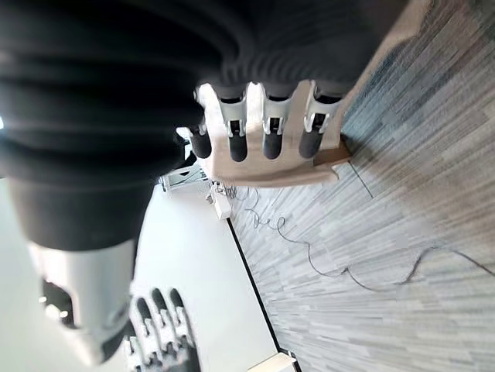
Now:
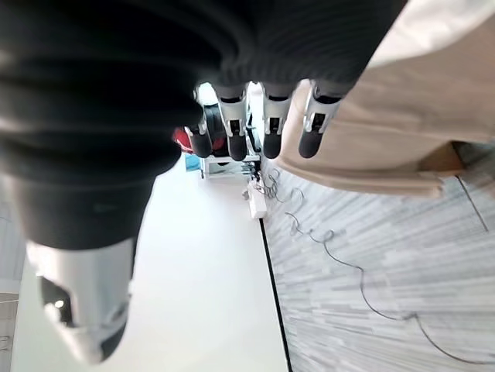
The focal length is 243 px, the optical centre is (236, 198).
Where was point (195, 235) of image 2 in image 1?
[169, 247]
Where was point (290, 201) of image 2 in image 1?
[248, 198]
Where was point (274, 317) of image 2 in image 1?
[256, 304]
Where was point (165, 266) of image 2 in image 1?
[146, 282]
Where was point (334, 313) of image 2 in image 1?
[298, 285]
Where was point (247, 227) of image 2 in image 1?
[217, 227]
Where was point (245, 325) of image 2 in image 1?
[231, 317]
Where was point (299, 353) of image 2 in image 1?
[281, 329]
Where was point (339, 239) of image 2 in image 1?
[290, 223]
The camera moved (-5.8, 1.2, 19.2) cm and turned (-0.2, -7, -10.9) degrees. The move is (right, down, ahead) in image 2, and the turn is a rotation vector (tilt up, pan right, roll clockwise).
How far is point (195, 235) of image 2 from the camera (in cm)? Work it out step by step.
Same point in image 1: (169, 247)
Lens distortion: small
Without the rotation = (169, 247) rotated by (0.2, 7, 10.9) degrees = (192, 234)
Parallax in x = 192 - 195 = -3 px, too small to triangulate
Depth by eye ≈ 234.4 cm
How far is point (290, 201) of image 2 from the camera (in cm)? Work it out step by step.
Same point in image 1: (248, 198)
Lens distortion: small
Without the rotation = (248, 198) rotated by (0.2, 7, 10.9) degrees = (278, 202)
Parallax in x = 278 - 290 = -12 px
Pixels from centre = 278 - 236 = 42 px
Depth = (focal length × move right - pixels from centre × move ahead) / parallax = (243 × (-5.8) - 42 × 19.2) / (-12) = (-1409.4 - 806.4) / (-12) = -2215.8 / (-12) = 184.7 cm
